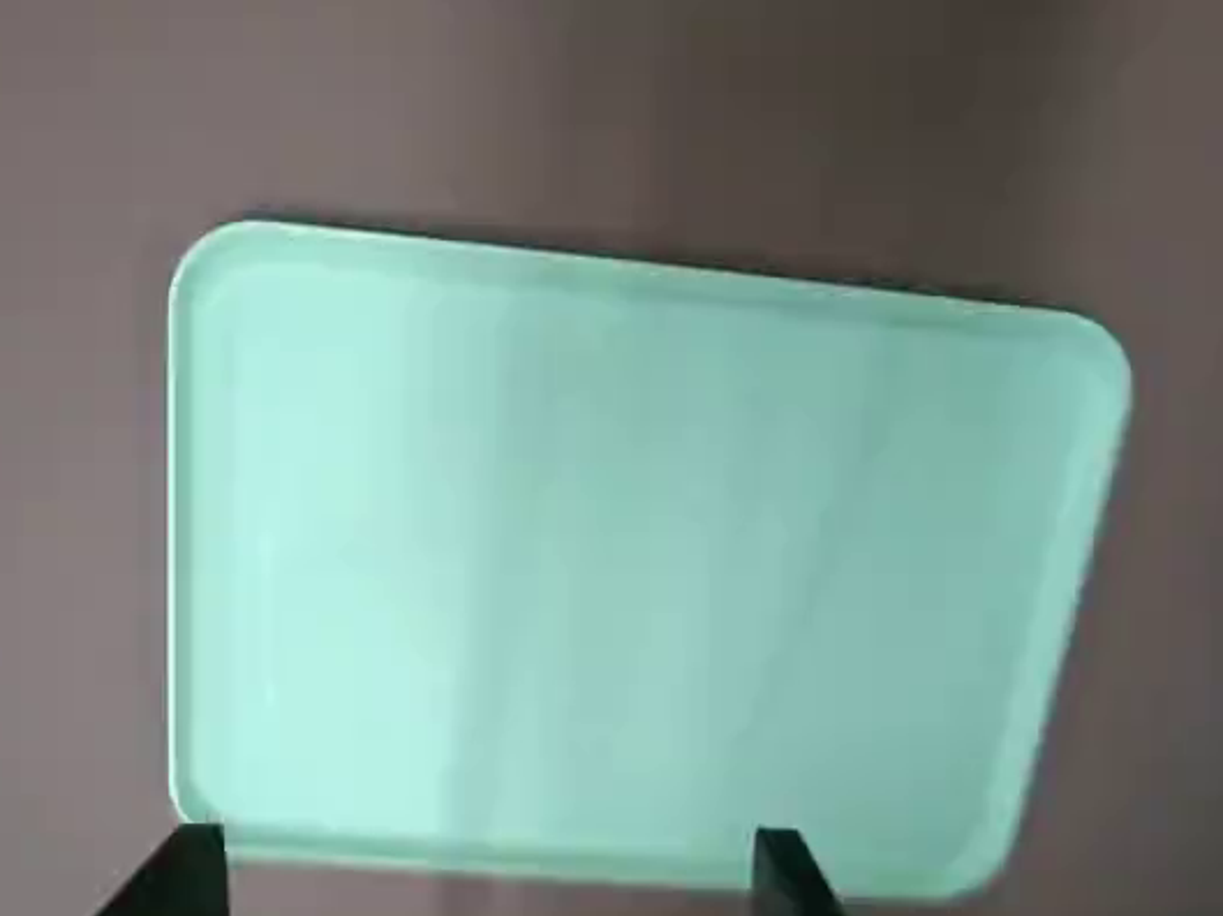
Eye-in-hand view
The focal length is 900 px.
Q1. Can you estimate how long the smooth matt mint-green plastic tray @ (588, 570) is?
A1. At full length, the smooth matt mint-green plastic tray @ (588, 570) measures close to 393 millimetres.

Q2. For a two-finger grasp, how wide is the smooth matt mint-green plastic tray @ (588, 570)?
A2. Measured across, the smooth matt mint-green plastic tray @ (588, 570) comes to 275 millimetres.

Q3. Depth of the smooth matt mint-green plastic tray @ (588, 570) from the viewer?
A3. Measured from the camera, the smooth matt mint-green plastic tray @ (588, 570) is 384 millimetres away.

